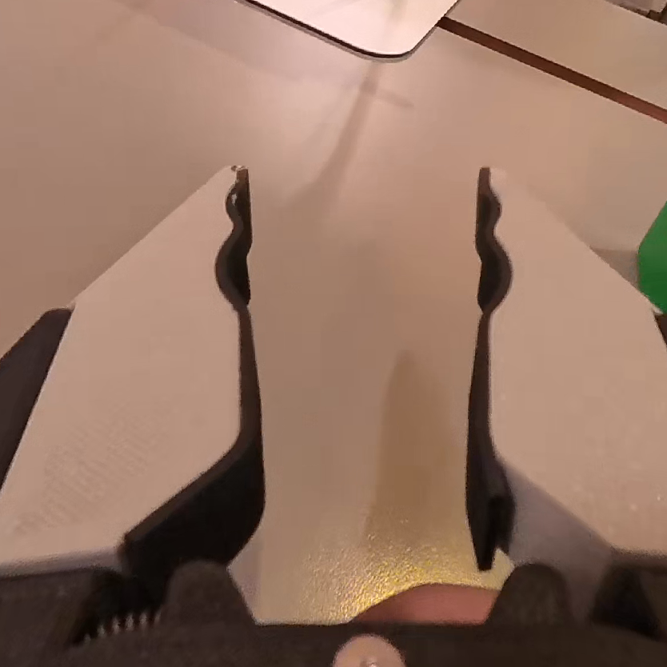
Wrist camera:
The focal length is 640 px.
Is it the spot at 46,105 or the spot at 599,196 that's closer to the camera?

The nearer one is the spot at 46,105.

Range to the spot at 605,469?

It's roughly 2.8 in from the lens.

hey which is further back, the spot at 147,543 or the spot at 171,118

I'd go with the spot at 171,118.

